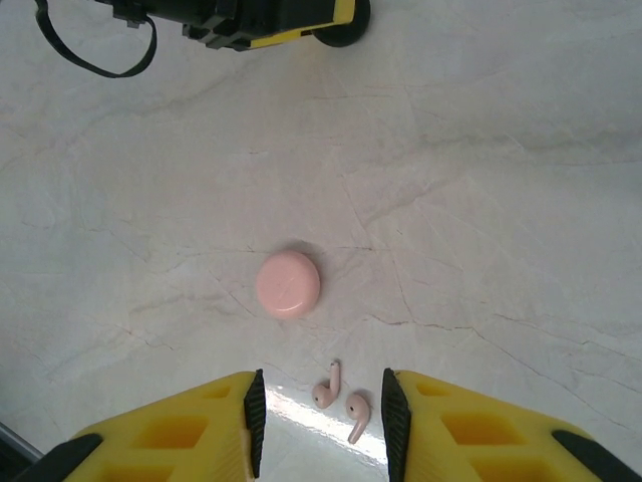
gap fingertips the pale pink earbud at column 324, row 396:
7.6 in
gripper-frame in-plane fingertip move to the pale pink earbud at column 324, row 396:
0.1 in right, 5.6 in down
